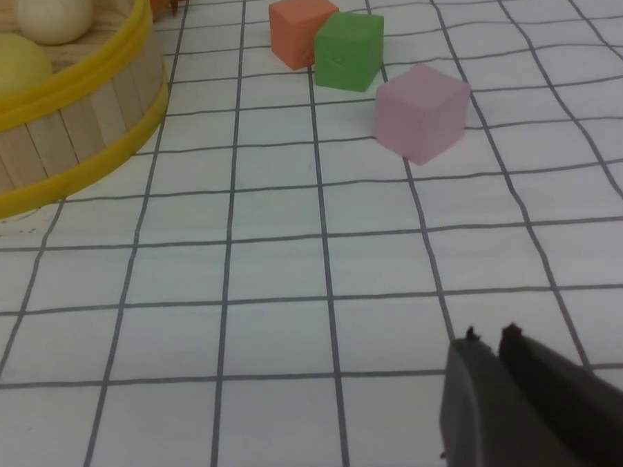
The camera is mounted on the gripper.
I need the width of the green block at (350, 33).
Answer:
Approximately 1.7 in.
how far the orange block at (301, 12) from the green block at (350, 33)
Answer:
Approximately 1.8 in.
